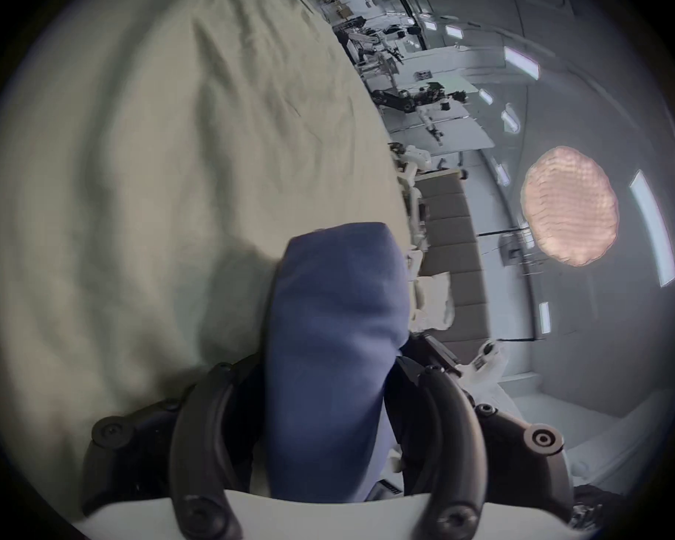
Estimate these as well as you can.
distance camera to the surface at (352,262) (centimetres)	8.6
depth at the surface at (435,286) (centimetres)	90.1
farther target (the surface at (339,328), the surface at (262,148))	surface at (262,148)
